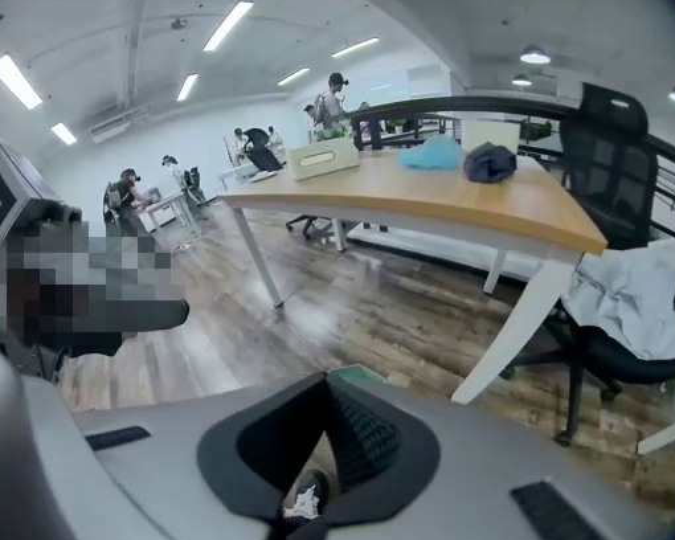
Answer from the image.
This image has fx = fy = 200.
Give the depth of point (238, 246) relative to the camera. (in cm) About 206.6 centimeters.
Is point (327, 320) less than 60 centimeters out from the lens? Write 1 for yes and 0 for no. 0
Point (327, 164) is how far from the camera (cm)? About 62.4 centimeters.
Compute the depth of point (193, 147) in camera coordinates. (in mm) About 3966 millimeters.
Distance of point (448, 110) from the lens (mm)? About 807 millimeters.
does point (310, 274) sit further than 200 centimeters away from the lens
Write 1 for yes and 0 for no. 0
